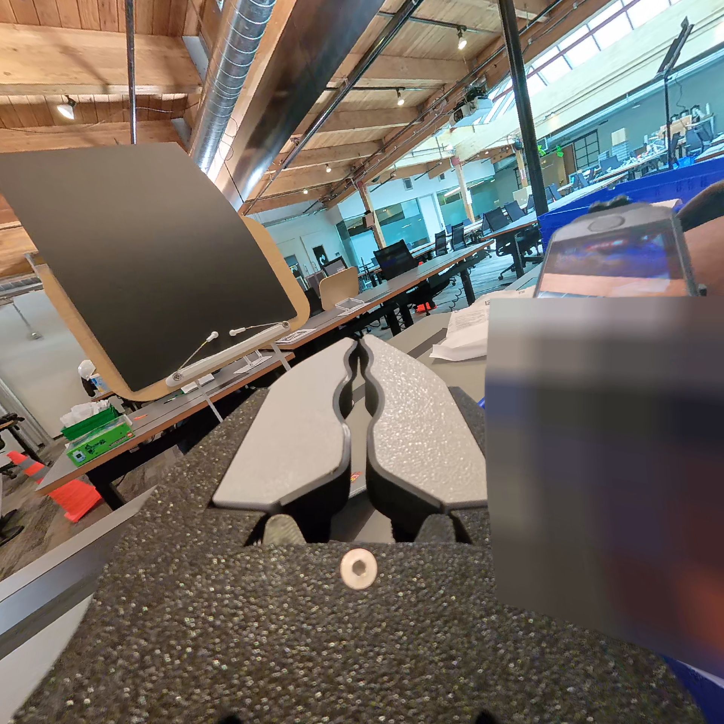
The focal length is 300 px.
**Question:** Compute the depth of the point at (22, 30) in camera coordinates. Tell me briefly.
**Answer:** Looks like 2.21 m.

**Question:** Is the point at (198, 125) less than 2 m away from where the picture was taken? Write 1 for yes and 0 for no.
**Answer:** 0

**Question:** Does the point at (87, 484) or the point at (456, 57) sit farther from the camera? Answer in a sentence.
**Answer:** It would be the point at (456, 57).

